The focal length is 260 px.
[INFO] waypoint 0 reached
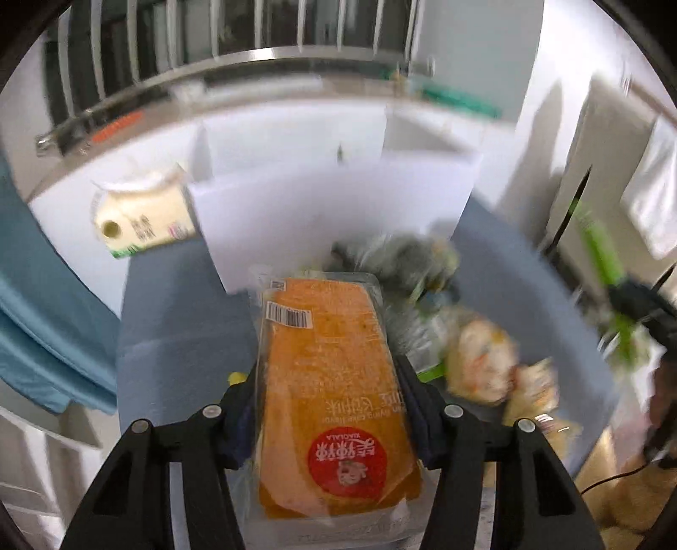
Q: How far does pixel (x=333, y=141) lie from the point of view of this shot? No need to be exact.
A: 14 inches
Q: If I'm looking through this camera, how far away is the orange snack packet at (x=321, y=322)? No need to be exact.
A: 5 inches
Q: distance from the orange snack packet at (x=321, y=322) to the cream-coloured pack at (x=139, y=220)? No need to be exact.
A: 11 inches
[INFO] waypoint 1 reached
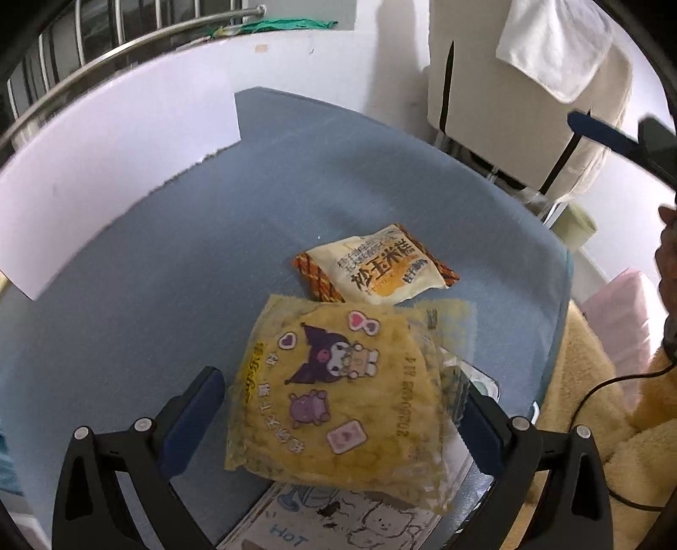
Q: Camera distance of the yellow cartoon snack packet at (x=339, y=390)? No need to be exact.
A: 3 inches
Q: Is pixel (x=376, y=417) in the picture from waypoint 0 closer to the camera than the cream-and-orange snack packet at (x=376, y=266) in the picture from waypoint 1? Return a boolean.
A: true
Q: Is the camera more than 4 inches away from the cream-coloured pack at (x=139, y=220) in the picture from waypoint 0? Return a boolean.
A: true
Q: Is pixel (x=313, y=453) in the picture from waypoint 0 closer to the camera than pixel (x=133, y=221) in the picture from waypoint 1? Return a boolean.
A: true
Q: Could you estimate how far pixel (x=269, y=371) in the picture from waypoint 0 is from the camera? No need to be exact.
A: 4 inches
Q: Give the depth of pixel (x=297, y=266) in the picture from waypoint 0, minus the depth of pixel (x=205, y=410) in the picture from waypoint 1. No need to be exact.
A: 6 inches
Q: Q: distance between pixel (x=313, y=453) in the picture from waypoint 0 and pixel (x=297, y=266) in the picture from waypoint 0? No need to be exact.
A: 8 inches
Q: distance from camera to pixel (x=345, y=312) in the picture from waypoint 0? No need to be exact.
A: 5 inches
